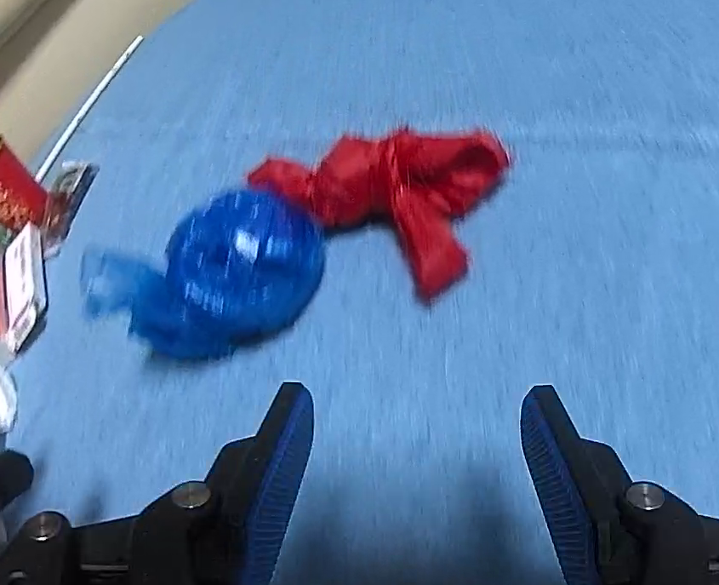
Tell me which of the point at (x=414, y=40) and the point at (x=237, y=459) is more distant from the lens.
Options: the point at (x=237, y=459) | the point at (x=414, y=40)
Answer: the point at (x=414, y=40)
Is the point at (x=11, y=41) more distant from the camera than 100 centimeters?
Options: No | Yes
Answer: No
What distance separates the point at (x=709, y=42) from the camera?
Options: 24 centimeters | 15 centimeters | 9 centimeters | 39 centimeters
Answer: 24 centimeters
